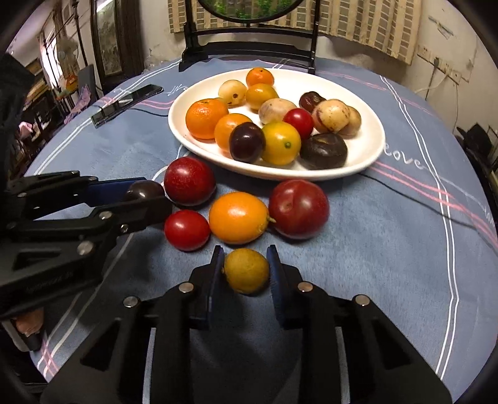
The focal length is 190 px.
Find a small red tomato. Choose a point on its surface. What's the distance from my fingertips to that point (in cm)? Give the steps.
Where the fingertips would meet: at (248, 255), depth ≈ 12.9 cm
Small red tomato: at (187, 230), depth ≈ 11.6 cm
Forward = object depth − fingertip depth = 11.6 − 12.9 = -1.3 cm
Right of the fingertips ≈ -3.8 cm
Down from the fingertips ≈ -1.9 cm
Distance = √(forward² + right² + down²) = √((-1.3)² + (-3.8)² + (-1.9)²) = 4.4 cm
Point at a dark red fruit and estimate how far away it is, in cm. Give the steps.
Pixel: (189, 178)
Edge pixels: (180, 204), (198, 159)
Size in the image = √((198 − 180)² + (204 − 159)²) = 48 px
Physical size ≈ 3.5 cm
Depth = focal length × physical size ÷ size in the image = 190 × 3.5 ÷ 48 = 13.9 cm
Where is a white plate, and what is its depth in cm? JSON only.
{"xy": [291, 84], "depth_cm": 26.2}
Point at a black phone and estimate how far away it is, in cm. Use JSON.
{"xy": [111, 111], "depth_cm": 26.9}
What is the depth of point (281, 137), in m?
0.137
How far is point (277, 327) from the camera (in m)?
0.096
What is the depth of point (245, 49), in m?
0.385
